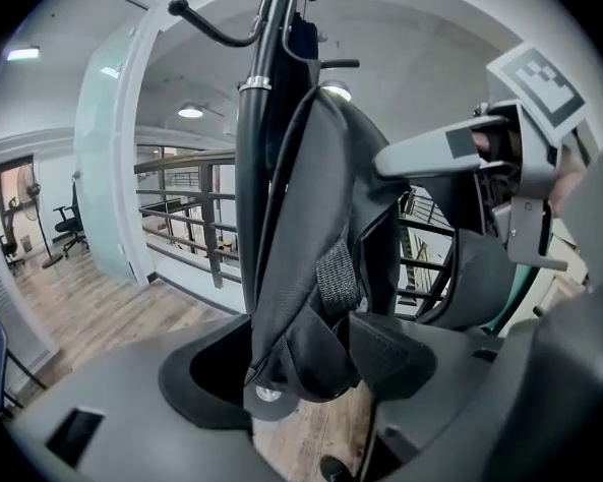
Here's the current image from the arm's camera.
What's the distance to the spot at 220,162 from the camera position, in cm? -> Roughly 66.7cm from the viewpoint.
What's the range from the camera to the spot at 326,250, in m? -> About 0.112m.
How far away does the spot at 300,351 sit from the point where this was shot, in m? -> Looks like 0.116m.
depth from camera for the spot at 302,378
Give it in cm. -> Roughly 11.8cm.
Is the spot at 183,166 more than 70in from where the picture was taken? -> No.
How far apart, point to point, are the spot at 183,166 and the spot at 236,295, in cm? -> Around 89.3cm.
